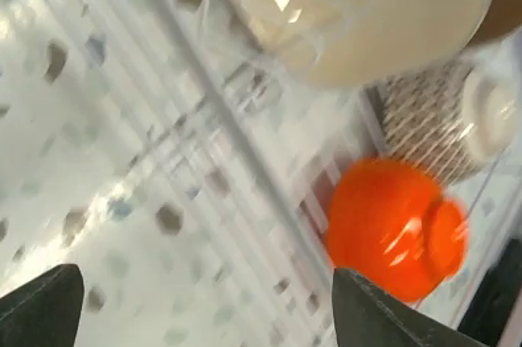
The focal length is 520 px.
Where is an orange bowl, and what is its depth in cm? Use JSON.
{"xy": [398, 232], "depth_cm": 32.4}
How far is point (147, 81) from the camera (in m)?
0.283
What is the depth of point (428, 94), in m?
0.374
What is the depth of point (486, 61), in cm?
55.3
